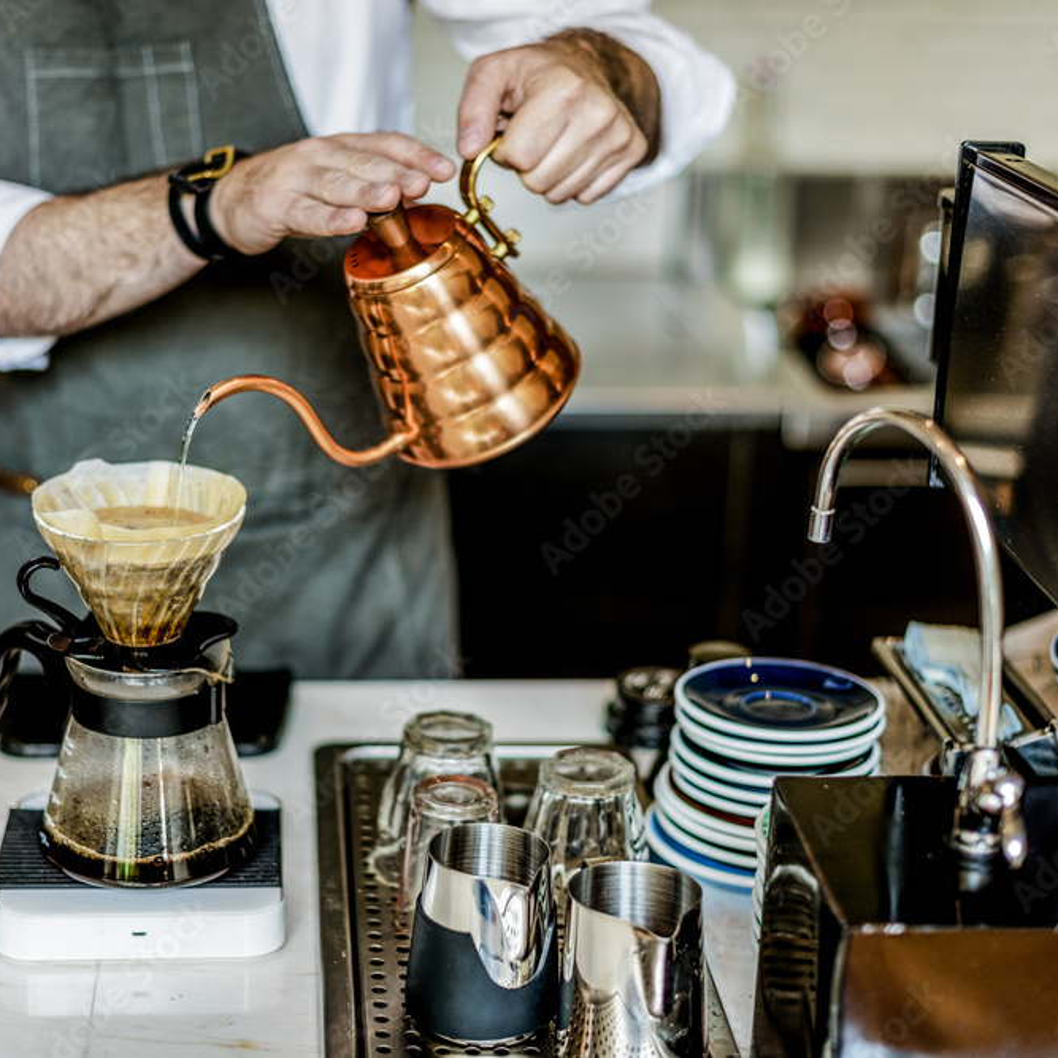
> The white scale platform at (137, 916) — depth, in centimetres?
About 138.9 cm
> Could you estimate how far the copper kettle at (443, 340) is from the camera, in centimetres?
About 142.0 cm
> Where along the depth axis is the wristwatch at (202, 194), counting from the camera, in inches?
About 64.7 in
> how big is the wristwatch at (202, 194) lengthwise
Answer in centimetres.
About 6.9 cm
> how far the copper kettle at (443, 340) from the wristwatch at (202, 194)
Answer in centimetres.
About 29.5 cm
